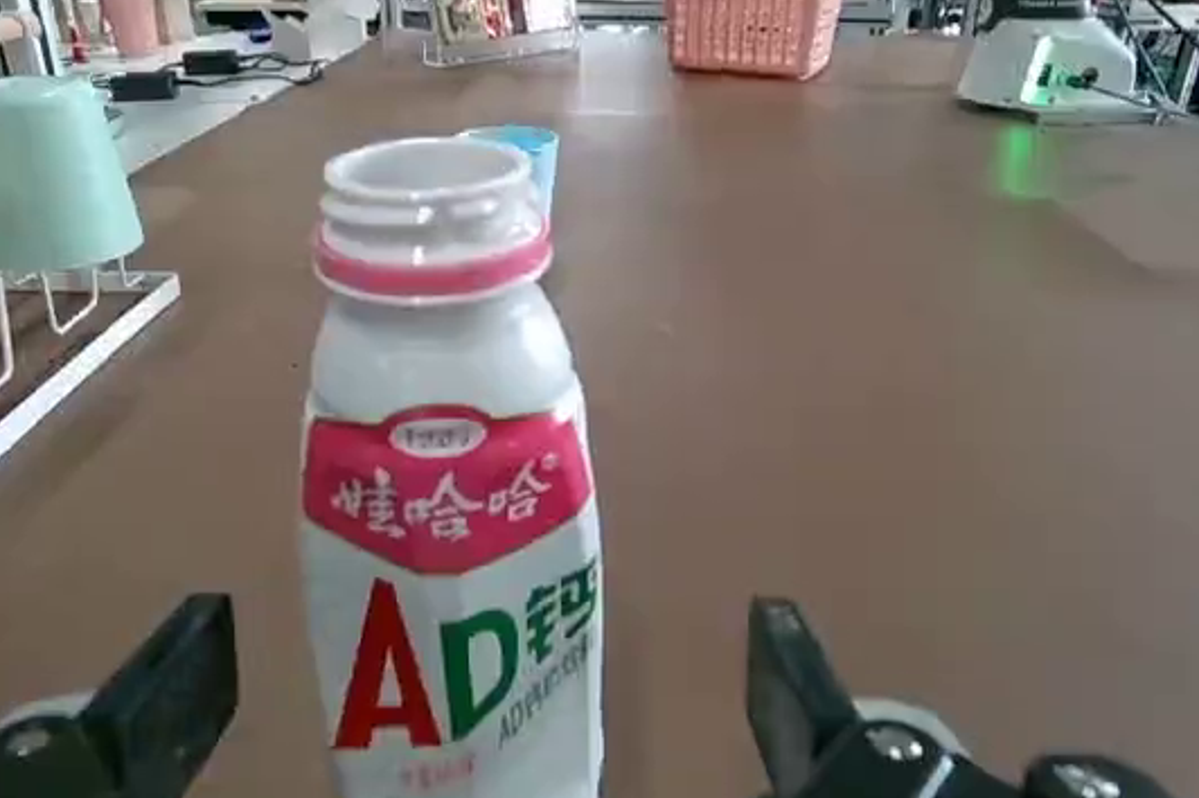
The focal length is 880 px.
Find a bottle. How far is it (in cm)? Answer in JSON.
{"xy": [447, 494], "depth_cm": 14.1}
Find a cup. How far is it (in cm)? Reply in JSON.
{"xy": [548, 145], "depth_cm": 61.9}
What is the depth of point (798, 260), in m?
0.642
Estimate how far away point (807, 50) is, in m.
1.279
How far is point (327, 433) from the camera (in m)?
0.145
